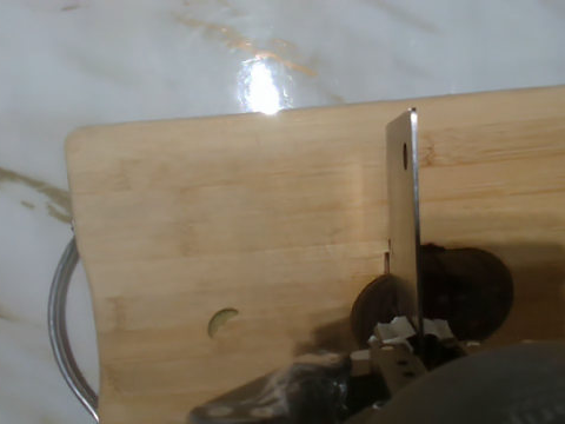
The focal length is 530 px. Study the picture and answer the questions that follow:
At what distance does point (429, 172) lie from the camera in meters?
0.296

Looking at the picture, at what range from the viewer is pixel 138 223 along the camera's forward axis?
1.023 feet

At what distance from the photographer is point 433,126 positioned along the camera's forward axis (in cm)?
29.4

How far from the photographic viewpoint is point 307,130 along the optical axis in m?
0.300

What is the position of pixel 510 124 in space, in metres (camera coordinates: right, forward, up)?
(0.127, 0.290, 0.049)

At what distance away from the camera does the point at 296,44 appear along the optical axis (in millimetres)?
316

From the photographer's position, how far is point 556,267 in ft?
0.970

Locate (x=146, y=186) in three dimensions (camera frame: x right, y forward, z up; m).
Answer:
(-0.077, 0.309, 0.014)

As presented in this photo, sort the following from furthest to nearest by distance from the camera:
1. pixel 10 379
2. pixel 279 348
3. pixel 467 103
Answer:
pixel 10 379 → pixel 279 348 → pixel 467 103

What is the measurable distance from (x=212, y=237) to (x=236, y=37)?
0.389ft

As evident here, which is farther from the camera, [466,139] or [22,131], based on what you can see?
[22,131]

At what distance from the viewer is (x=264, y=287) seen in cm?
31.0

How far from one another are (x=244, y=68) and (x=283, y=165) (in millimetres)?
65

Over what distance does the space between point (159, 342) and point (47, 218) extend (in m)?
0.102

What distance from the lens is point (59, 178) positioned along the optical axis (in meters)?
0.332

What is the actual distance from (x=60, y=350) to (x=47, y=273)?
0.048 meters

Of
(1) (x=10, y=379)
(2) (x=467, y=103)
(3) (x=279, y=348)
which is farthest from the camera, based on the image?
(1) (x=10, y=379)

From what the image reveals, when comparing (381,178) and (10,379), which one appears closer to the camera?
(381,178)

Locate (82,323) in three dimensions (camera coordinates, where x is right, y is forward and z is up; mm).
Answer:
(-122, 337, -68)

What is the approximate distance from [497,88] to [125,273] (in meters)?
0.243

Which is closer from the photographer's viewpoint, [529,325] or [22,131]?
[529,325]

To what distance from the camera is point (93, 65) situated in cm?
32.5

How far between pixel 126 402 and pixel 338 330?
0.132 meters
